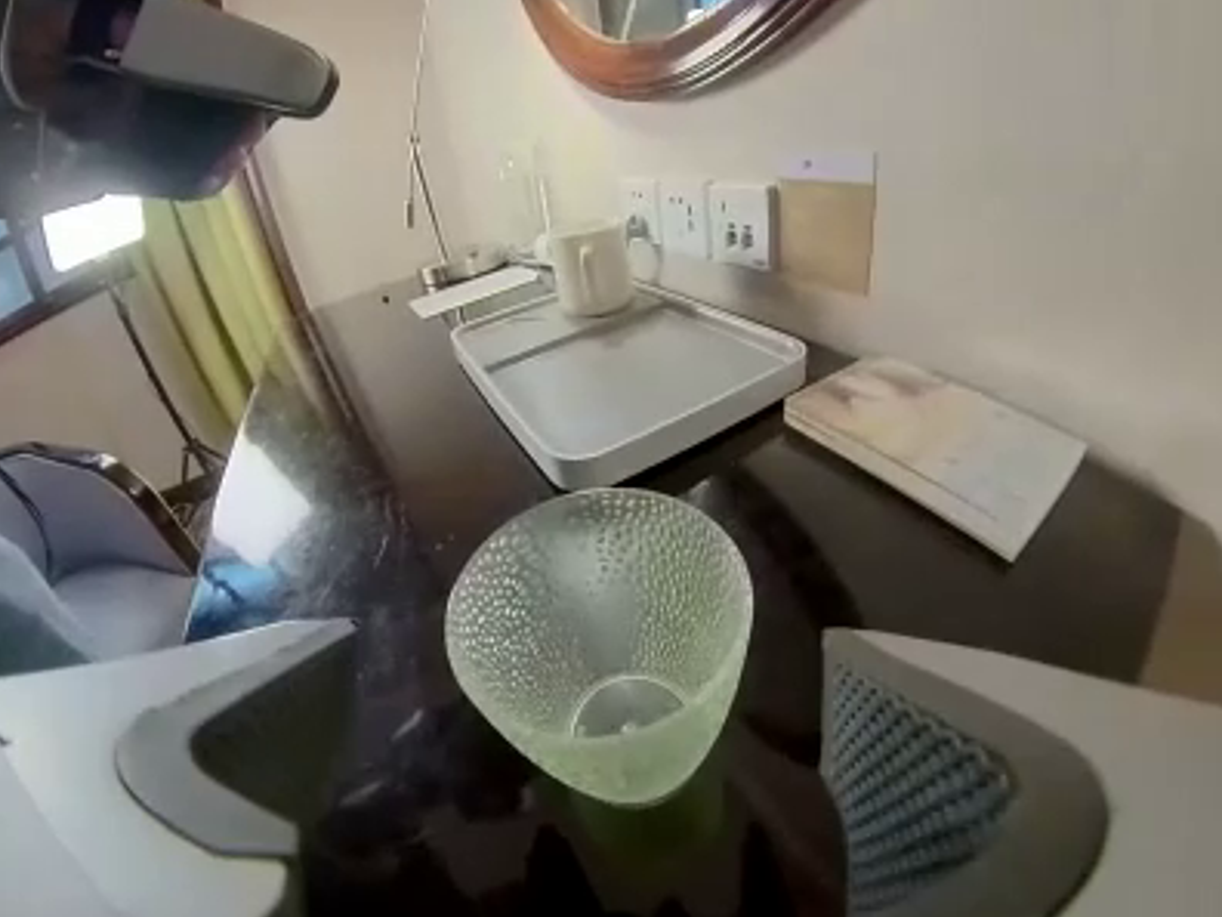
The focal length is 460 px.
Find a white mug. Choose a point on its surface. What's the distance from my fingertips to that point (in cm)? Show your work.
Where the fingertips would meet: at (563, 619), depth ≈ 10.7 cm
White mug: at (590, 257), depth ≈ 46.3 cm
Forward = object depth - fingertip depth = 46.3 - 10.7 = 35.6 cm
Right of the fingertips ≈ 0.6 cm
Down from the fingertips ≈ -20.1 cm
Total distance = √(forward² + right² + down²) = √(35.6² + 0.6² + (-20.1)²) = 40.9 cm
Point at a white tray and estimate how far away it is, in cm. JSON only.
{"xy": [603, 399], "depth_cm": 36.5}
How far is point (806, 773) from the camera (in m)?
0.134
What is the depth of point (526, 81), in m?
0.774
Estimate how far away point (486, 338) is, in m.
0.499
